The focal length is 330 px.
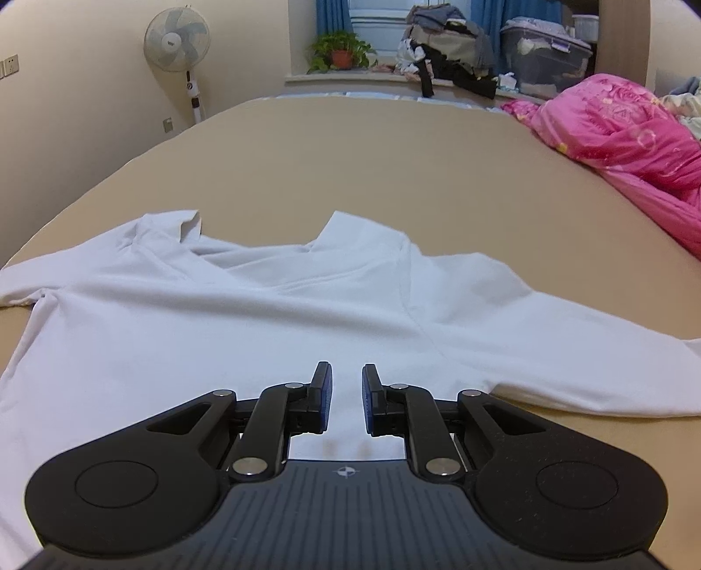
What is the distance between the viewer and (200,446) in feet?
0.204

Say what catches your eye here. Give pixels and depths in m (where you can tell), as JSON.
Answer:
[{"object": "fan", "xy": [177, 42], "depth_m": 1.232}, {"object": "shirt", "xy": [246, 316], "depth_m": 0.276}, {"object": "quilt", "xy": [621, 136]}]

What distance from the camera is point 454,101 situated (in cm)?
154.5

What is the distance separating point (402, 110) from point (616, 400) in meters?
1.070

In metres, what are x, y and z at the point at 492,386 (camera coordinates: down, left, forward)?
(0.069, -0.109, 0.223)

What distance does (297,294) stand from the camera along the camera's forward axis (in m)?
0.288

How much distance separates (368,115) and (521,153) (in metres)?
0.472

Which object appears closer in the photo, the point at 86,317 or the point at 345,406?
the point at 345,406

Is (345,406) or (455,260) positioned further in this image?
(455,260)

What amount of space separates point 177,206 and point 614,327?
2.085ft

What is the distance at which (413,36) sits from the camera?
61.60 inches

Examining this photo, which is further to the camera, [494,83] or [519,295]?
[494,83]

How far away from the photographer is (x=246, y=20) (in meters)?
1.383

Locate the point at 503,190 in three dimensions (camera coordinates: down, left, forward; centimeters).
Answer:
(-18.4, -27.8, 51.7)

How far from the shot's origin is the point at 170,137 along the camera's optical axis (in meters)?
1.745

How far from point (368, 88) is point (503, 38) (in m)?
1.077

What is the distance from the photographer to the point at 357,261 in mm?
317

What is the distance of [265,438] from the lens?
0.226 ft
